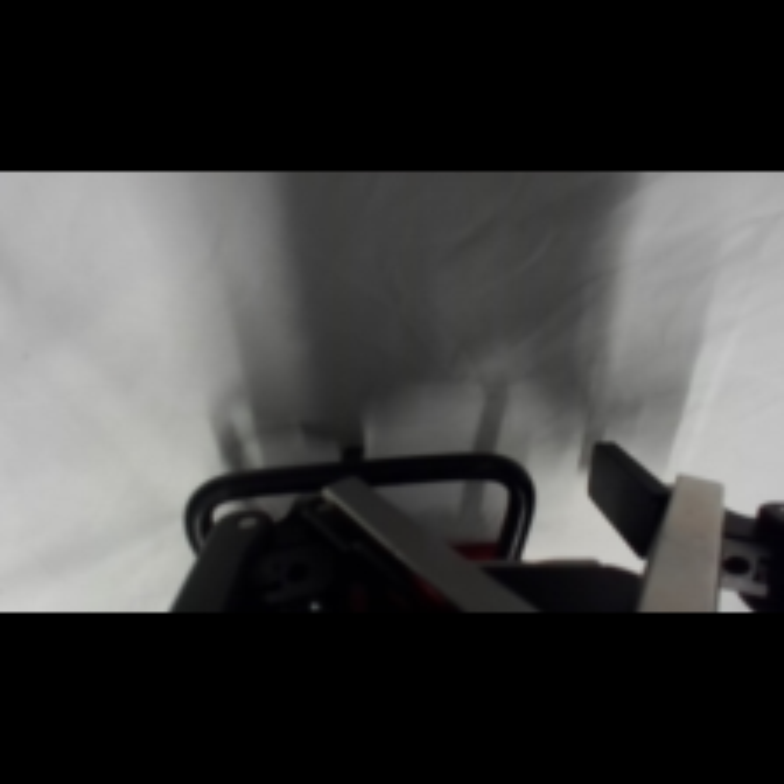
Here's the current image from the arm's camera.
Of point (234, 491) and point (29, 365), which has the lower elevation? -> point (29, 365)
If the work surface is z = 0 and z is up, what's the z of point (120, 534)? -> 0.0 inches
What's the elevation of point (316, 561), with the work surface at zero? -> 2.4 inches
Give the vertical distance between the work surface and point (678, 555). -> 3.1 inches
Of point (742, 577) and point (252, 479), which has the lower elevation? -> point (252, 479)
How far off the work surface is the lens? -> 5.4 inches
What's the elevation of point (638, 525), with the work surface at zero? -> 1.9 inches
